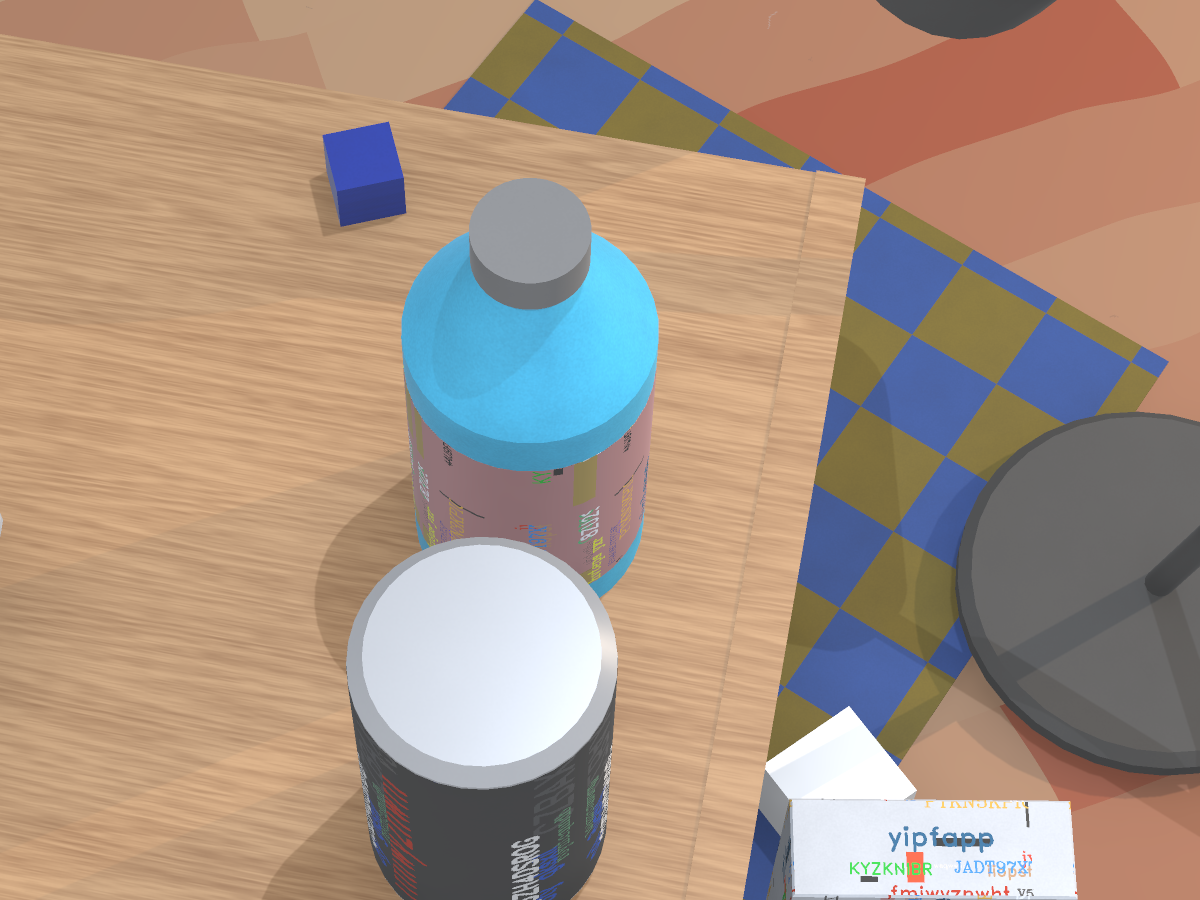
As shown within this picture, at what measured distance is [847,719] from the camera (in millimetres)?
1148

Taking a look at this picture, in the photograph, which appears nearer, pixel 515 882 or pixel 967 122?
pixel 515 882

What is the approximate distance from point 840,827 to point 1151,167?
46.0 centimetres

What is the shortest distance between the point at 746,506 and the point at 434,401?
146mm

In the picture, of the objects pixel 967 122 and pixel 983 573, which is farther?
pixel 967 122

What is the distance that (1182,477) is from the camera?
122.6 centimetres

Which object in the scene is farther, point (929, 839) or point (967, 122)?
point (967, 122)

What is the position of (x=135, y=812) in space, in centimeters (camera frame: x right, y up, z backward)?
(-12.9, -10.1, -81.7)

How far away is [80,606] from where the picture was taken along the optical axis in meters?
0.845

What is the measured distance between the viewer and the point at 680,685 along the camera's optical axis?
0.838 m

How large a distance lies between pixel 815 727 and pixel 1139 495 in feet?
0.554

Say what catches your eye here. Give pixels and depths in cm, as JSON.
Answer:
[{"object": "block", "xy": [364, 174], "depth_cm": 88.8}, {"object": "bottle", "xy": [532, 384], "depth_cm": 73.6}]

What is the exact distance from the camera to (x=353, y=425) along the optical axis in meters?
0.873

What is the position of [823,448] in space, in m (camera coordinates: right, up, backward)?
(0.095, 0.001, -1.249)

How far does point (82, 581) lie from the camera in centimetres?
84.8

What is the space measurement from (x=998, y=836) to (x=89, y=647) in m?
0.315

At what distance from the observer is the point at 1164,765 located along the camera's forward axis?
1.173 meters

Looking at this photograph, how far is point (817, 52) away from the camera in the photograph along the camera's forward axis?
4.399 ft
